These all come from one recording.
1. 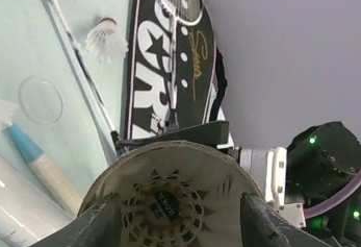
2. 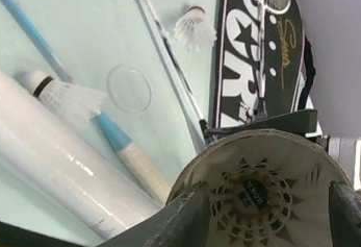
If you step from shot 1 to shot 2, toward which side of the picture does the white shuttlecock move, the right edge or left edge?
right edge
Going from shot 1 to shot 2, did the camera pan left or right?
left
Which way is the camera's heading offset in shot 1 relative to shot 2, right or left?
right
